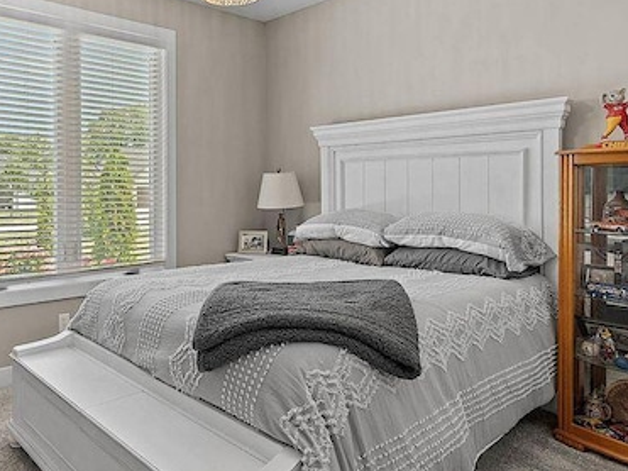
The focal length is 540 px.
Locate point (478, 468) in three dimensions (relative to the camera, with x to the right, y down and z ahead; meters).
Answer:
(0.67, 0.98, 2.50)

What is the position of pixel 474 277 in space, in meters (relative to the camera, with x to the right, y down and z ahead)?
(0.76, 0.19, 2.82)

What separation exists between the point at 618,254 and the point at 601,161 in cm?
42

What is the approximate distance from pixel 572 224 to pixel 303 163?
215 cm

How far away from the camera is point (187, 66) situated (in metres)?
4.00

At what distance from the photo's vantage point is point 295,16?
4.36 meters

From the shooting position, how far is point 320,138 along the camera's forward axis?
13.4 ft

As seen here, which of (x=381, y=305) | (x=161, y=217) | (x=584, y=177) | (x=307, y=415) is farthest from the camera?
(x=161, y=217)

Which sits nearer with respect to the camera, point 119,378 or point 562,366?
point 119,378

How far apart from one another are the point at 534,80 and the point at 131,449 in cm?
284

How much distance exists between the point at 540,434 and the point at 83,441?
215 cm

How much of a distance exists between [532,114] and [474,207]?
1.97ft

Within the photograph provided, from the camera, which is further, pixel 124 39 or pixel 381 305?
pixel 124 39

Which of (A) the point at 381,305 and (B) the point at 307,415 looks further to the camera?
(A) the point at 381,305

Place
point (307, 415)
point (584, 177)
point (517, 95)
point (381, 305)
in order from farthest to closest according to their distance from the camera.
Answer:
point (517, 95)
point (584, 177)
point (381, 305)
point (307, 415)

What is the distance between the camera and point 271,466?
4.72ft

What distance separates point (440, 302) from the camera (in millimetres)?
2260

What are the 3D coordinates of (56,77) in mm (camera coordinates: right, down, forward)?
(-1666, -1026, 3269)

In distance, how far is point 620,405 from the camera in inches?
108

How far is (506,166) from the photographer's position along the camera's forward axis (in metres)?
3.26

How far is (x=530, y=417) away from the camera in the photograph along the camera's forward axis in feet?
10.1

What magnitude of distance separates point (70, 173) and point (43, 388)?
1.73m

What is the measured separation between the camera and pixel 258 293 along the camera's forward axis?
202 cm
